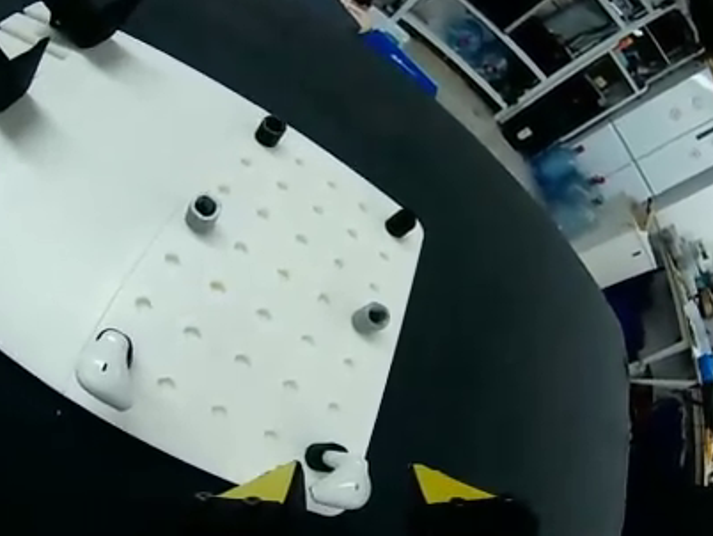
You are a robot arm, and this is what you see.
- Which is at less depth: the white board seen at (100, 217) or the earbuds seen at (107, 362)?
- The earbuds, I think.
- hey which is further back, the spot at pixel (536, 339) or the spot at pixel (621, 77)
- The spot at pixel (621, 77) is further away.
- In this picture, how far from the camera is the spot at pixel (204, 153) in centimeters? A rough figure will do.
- Roughly 15 cm.
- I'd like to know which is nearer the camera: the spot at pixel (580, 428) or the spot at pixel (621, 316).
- Looks like the spot at pixel (580, 428).
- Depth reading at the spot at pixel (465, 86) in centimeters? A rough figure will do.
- Somewhere near 271 cm.
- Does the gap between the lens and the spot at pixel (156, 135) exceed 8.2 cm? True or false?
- true
